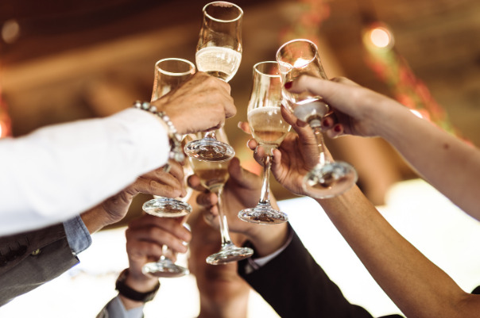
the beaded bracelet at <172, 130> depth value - 76.6 cm
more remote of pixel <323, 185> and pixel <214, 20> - pixel <214, 20>
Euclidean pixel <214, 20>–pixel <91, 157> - 25.9 cm
